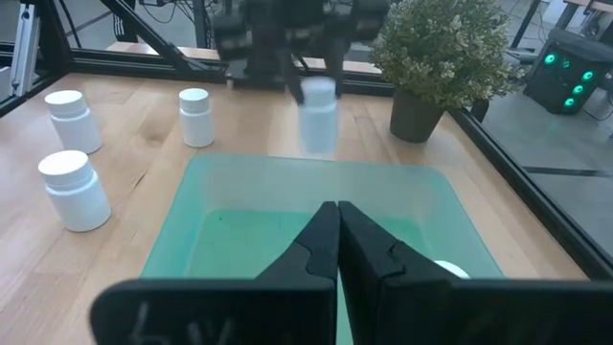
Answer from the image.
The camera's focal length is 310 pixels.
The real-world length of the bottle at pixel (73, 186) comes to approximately 7.6 centimeters.
